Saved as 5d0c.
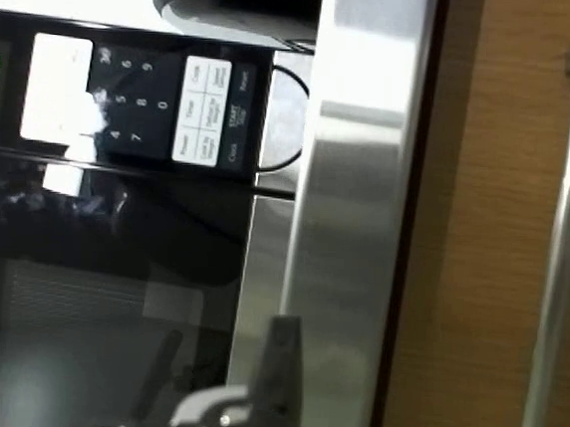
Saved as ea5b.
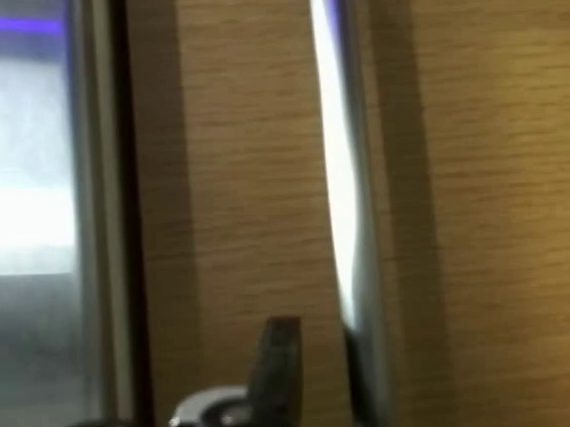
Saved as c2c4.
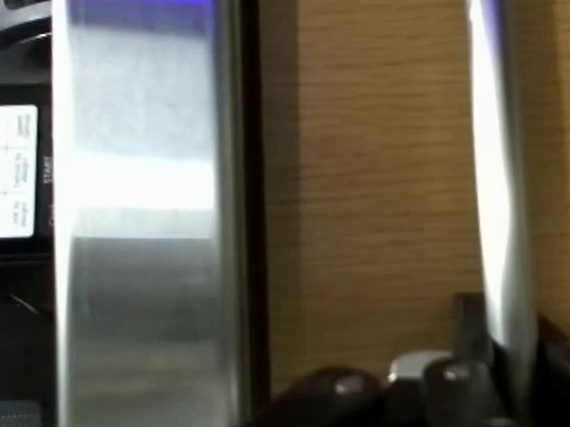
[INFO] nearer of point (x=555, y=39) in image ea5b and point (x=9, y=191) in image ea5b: Point (x=9, y=191) in image ea5b.
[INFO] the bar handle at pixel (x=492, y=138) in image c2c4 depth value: 5.6 inches.
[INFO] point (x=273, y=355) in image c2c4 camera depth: 6.6 inches.
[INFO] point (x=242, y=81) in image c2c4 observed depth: 6.5 inches.
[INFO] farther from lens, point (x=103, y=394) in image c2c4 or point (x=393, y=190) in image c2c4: Point (x=393, y=190) in image c2c4.
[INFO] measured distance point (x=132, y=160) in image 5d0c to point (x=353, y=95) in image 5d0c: 10.2 inches.
